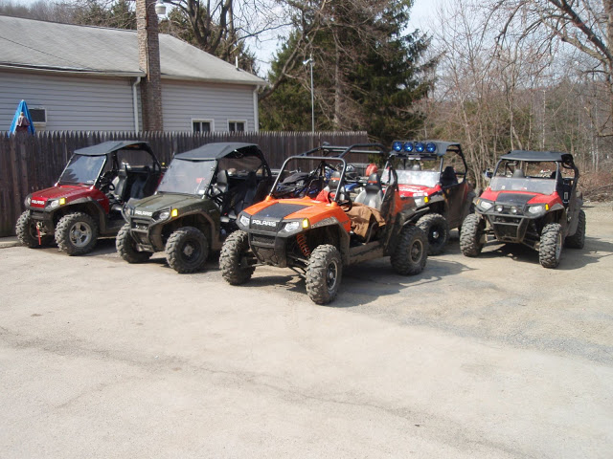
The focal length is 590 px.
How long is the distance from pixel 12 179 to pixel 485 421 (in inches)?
447

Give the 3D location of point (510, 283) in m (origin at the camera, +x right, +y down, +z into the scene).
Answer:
(2.96, 0.79, 8.53)

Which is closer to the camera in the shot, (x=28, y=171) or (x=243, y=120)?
(x=28, y=171)

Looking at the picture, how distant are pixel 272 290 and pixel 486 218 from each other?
4214mm

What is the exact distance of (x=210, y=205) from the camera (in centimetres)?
954

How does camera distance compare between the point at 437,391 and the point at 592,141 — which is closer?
the point at 437,391

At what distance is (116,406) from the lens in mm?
4602

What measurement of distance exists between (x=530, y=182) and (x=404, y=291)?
3.92m

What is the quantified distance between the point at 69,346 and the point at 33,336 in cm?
62

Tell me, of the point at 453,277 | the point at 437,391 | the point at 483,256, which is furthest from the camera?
the point at 483,256

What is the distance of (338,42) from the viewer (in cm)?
2795

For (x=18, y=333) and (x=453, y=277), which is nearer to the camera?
(x=18, y=333)

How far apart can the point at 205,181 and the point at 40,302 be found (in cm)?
339

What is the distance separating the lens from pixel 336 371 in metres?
5.33

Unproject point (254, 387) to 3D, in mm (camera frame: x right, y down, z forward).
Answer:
(-442, 1343, 4977)

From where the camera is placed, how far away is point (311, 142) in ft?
63.3

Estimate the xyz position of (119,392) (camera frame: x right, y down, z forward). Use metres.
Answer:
(-1.55, 1.35, 4.86)

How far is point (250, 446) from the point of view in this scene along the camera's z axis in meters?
4.01

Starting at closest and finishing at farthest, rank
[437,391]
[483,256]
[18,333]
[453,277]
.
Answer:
[437,391] < [18,333] < [453,277] < [483,256]

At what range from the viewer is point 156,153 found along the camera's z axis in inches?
581

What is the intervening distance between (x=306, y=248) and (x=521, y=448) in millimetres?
4238

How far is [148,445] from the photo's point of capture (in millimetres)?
4027

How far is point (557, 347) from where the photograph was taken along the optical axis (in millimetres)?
5945
